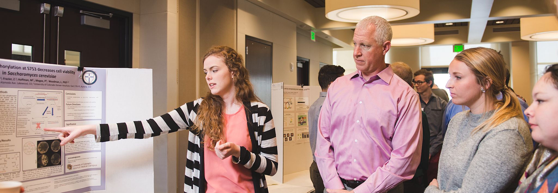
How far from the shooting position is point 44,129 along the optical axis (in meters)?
1.85

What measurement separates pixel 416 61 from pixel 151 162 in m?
13.3

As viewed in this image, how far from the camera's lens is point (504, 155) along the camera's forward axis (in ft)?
4.28

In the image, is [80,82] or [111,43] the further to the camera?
[111,43]

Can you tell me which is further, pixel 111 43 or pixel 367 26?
pixel 111 43

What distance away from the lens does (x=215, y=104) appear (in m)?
1.96

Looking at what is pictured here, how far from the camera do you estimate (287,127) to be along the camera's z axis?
195 inches

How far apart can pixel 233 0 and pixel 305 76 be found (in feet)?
14.4

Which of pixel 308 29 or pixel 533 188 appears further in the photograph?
pixel 308 29

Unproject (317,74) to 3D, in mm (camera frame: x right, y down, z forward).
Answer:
(1091, -637, 10711)

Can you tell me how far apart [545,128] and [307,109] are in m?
4.22

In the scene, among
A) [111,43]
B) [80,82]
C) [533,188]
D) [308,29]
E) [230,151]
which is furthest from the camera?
[308,29]

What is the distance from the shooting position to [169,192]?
4.43 metres

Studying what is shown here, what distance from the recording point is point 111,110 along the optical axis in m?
2.21

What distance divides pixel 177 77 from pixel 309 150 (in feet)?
7.27

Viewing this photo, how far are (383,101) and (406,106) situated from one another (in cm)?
11

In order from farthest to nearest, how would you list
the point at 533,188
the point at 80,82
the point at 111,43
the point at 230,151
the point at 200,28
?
the point at 200,28
the point at 111,43
the point at 80,82
the point at 230,151
the point at 533,188

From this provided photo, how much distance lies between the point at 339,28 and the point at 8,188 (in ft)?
28.2

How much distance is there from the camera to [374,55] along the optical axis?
1.89 m

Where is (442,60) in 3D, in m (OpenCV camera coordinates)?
(6.14, -1.36, 14.08)

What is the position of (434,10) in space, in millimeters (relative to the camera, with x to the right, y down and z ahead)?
(3458, -1921, 8359)

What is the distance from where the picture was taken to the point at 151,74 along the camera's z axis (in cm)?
238

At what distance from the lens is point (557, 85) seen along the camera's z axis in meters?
1.06
